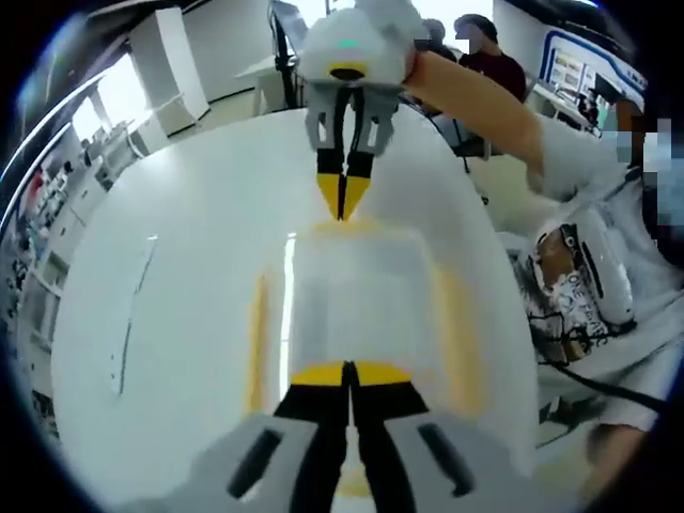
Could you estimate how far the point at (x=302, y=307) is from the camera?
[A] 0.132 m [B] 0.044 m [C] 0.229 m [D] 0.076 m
C
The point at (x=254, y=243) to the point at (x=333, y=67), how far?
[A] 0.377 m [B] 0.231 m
B
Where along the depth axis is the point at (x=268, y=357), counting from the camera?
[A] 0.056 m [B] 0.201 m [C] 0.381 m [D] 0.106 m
B
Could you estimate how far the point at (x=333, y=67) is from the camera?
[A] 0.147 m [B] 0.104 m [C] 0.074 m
B
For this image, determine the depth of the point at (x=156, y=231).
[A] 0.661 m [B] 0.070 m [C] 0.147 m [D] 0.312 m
D
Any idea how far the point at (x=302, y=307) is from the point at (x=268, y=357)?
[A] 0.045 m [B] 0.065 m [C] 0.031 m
B
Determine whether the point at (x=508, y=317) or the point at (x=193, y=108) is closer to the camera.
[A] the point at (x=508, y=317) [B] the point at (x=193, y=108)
A
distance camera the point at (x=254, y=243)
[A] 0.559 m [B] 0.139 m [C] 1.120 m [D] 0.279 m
D
